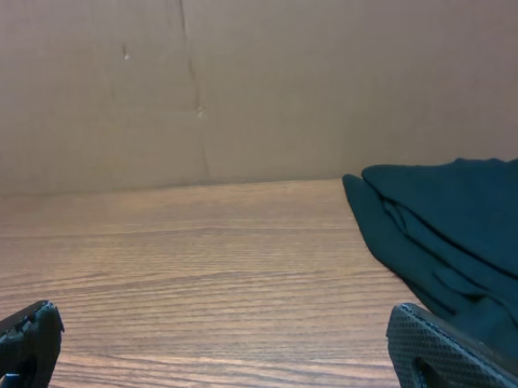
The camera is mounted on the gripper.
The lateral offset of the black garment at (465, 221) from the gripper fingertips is 287 mm right.
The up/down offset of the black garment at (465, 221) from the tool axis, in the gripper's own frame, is 132 mm down.
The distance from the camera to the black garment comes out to 415 mm.
